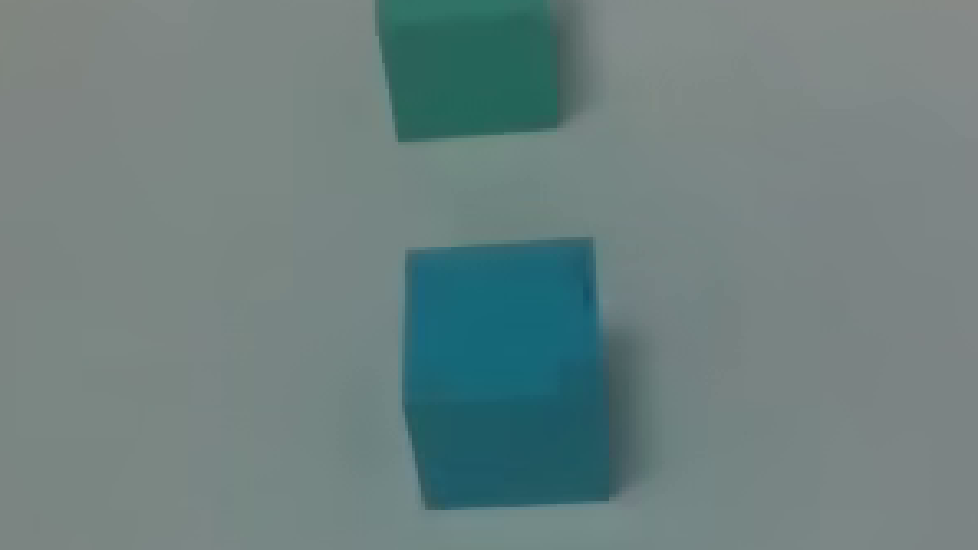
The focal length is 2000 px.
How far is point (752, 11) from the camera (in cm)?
48.4
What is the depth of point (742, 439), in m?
0.411
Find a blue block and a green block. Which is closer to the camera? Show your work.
Blue block: at (505, 334), depth ≈ 38.2 cm
Green block: at (469, 37), depth ≈ 44.2 cm
Depths: 38.2 < 44.2
Closer to the camera: blue block
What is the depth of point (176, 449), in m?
0.418
